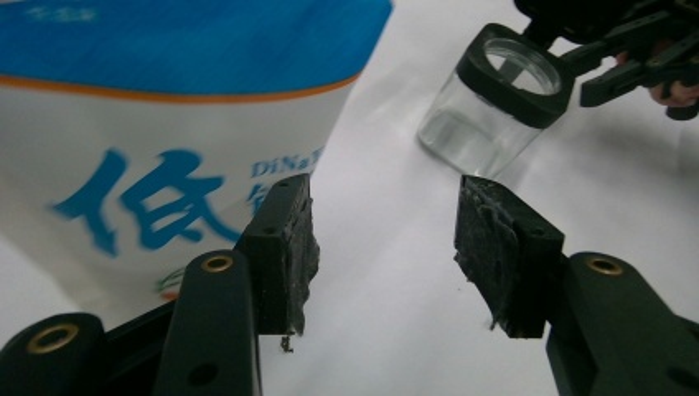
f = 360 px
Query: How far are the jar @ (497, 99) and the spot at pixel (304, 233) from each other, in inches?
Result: ~7.1 inches.
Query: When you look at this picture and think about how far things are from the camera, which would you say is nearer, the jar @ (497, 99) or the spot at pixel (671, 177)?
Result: The jar @ (497, 99).
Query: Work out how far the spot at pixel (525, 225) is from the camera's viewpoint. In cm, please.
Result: ~7.6 centimeters.
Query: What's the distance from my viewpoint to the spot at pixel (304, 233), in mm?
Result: ~94 millimeters.
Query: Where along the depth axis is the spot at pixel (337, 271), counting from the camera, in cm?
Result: ~21.1 centimeters.
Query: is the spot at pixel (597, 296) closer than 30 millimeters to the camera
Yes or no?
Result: No.
